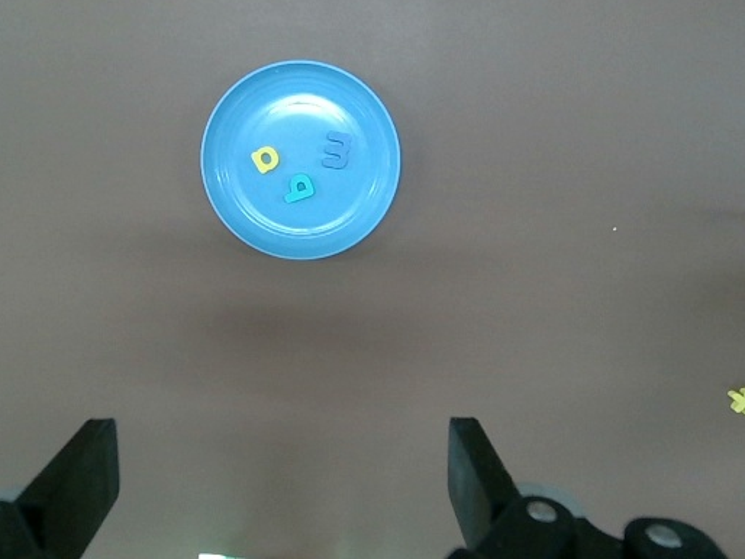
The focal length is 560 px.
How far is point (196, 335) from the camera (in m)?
0.61
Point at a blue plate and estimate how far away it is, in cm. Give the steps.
Location: (302, 145)
Opposite edges: (202, 160), (399, 160)
Apparent size = 399 - 202 = 197 px
Physical size: about 19.6 cm
Depth = focal length * physical size / apparent size = 560 * 19.6 / 197 = 55.7 cm
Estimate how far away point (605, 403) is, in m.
0.63
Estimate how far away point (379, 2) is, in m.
0.55
